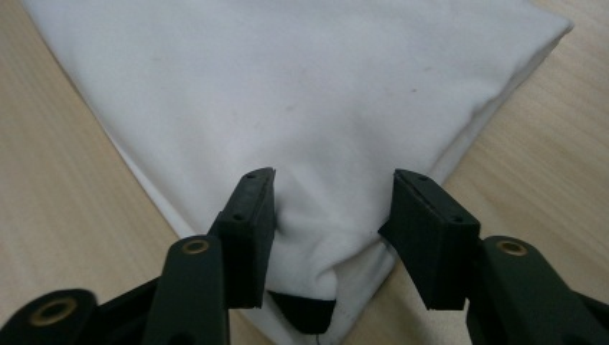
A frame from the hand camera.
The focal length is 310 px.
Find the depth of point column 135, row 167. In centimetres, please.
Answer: 12.3
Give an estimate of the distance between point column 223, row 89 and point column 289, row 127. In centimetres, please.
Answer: 3.3
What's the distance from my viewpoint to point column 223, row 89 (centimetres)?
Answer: 12.2
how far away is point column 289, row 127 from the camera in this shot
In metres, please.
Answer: 0.111
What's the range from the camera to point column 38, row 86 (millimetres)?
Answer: 140
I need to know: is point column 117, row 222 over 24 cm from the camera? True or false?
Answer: False.
